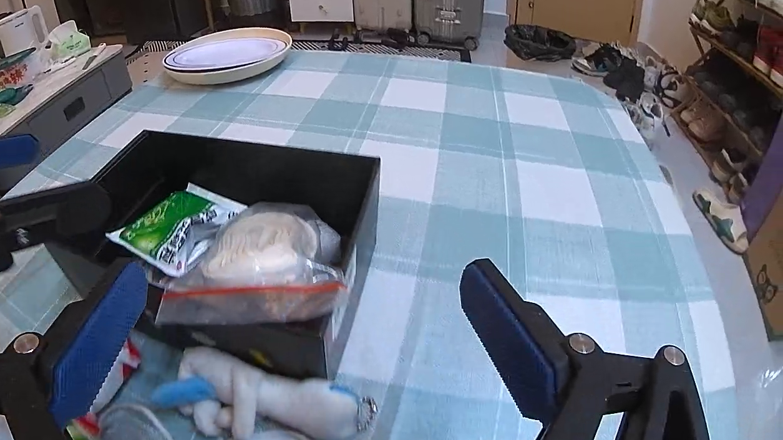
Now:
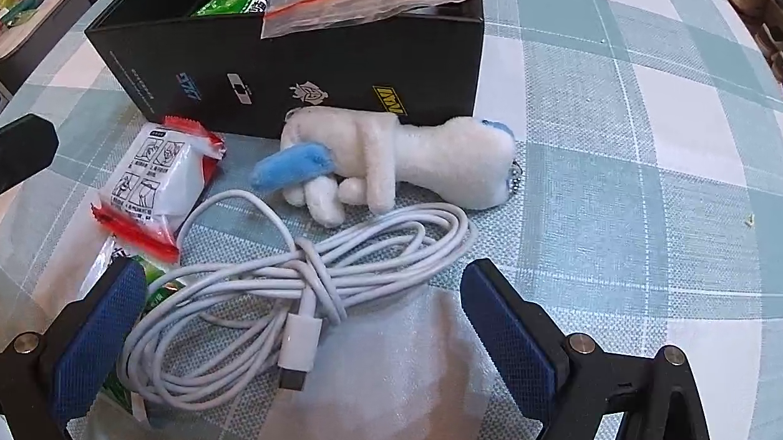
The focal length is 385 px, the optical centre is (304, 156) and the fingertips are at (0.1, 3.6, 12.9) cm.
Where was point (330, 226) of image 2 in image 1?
[209, 436]
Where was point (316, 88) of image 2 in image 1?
[207, 337]
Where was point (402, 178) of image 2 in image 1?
[264, 416]
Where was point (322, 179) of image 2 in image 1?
[206, 402]
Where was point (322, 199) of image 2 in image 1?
[204, 417]
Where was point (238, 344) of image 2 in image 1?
out of view
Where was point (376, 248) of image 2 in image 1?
out of view
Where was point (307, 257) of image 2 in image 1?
out of view
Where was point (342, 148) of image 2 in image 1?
[220, 387]
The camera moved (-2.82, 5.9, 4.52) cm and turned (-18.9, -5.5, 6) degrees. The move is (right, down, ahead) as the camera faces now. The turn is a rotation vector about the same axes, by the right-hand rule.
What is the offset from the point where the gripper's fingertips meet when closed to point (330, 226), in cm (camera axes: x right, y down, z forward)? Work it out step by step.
Match in image 1: (209, 436)
Lens distortion: too large to triangulate
Depth by eye ≈ 14.5 cm
Right of the camera = (x − centre x) × depth / focal length = (330 − 304) × 14.5 / 385 = 1.0 cm
Down from the camera = (y − centre y) × depth / focal length = (226 − 156) × 14.5 / 385 = 2.6 cm
Offset = (right, down, depth) − fingertips = (1.0, 2.6, 14.5) − (0.1, 3.6, 12.9) = (0.9, -1.0, 1.6) cm
Between the fingers? no
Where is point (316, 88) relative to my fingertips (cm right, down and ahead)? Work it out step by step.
Match in image 1: (207, 337)
Lens distortion: too large to triangulate
Depth by eye ≈ 14.7 cm
Right of the camera = (x − centre x) × depth / focal length = (316 − 304) × 14.7 / 385 = 0.5 cm
Down from the camera = (y − centre y) × depth / focal length = (88 − 156) × 14.7 / 385 = -2.6 cm
Offset = (right, down, depth) − fingertips = (0.5, -2.6, 14.7) − (0.1, 3.6, 12.9) = (0.4, -6.2, 1.8) cm
Between the fingers? no
